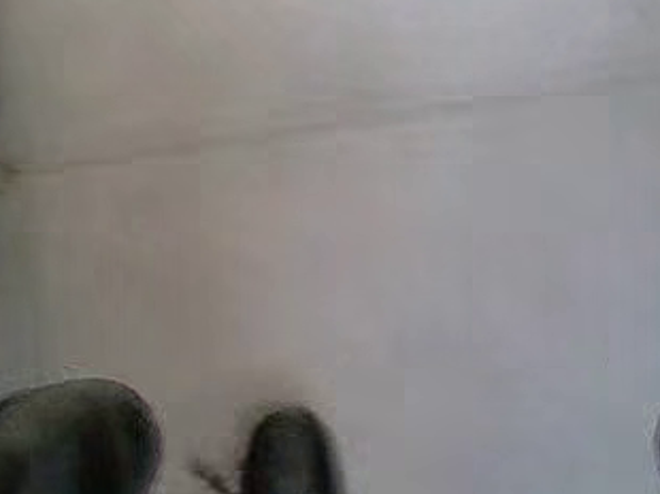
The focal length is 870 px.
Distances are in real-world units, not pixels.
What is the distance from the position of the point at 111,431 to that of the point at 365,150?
0.55 m

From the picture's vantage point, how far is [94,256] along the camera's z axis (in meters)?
0.65

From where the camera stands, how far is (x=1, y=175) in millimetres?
664

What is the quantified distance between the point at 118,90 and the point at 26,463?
614 millimetres

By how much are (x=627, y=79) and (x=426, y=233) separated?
17.9cm

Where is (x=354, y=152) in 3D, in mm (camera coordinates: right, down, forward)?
(18, -67, 633)

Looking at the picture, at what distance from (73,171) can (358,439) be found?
11.64 inches

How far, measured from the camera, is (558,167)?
24.16 inches

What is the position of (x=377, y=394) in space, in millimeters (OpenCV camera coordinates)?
(35, 108, 607)

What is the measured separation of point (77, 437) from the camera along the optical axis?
0.281ft

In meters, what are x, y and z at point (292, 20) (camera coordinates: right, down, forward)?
(-0.028, -0.166, 0.652)

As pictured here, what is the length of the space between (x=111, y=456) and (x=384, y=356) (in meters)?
0.52

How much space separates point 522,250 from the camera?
60.8cm

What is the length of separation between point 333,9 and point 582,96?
0.633 feet

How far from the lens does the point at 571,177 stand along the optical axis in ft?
2.01

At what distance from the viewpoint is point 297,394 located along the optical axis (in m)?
0.62

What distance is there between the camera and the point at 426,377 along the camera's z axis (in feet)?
1.99

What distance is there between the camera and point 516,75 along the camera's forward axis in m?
0.63
